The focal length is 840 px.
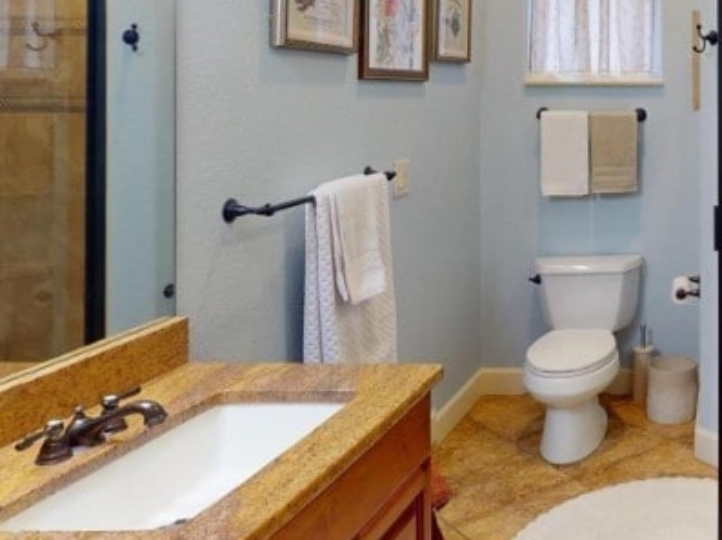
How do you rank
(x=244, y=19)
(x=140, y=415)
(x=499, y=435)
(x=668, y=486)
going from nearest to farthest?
(x=140, y=415)
(x=244, y=19)
(x=668, y=486)
(x=499, y=435)

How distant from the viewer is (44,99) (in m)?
1.45

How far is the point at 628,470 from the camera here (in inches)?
118

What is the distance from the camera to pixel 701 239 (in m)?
2.97

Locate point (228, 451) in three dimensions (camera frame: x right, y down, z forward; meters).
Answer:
(-0.23, 0.31, 1.49)

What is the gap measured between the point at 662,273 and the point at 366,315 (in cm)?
196

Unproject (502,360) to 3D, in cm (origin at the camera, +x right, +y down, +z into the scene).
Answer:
(66, 42, 390)

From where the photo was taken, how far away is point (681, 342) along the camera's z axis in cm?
374

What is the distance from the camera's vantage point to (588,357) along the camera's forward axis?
9.87ft

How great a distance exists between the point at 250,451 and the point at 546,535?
139 centimetres

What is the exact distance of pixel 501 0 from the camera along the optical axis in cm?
367

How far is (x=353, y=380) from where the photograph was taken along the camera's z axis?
1.54m

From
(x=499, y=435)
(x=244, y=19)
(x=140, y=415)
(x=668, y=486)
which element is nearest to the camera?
(x=140, y=415)

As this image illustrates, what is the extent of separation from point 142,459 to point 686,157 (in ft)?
9.81

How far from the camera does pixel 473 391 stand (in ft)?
12.4

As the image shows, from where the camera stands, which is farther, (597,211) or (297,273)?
(597,211)

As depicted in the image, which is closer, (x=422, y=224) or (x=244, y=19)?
(x=244, y=19)

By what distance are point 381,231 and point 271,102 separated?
1.61ft

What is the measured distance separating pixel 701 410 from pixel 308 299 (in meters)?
1.74

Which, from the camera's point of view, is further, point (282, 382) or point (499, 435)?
point (499, 435)

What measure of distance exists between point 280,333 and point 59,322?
2.44 ft

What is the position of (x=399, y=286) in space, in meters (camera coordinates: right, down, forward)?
(0.13, 0.06, 2.89)

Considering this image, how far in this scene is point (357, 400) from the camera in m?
1.43
